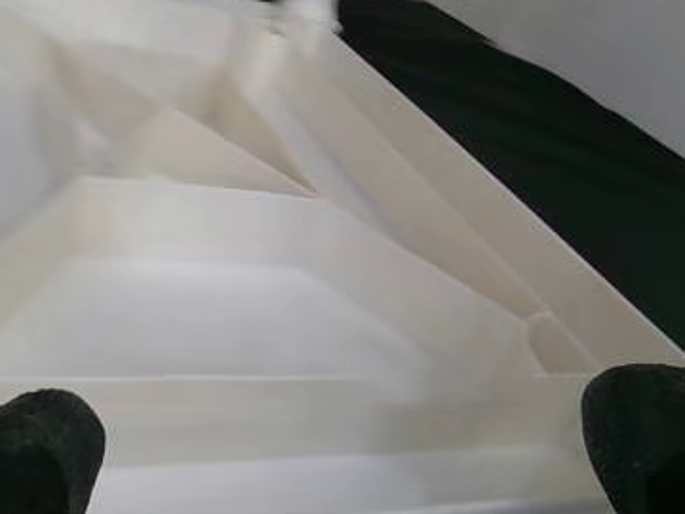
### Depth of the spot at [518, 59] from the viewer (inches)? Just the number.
33.5

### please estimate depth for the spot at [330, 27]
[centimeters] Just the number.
46.9

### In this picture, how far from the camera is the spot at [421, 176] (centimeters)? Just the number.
33.3

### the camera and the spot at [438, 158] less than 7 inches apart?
No.

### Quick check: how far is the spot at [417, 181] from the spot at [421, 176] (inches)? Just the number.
0.1

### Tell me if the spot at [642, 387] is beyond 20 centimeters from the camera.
No.

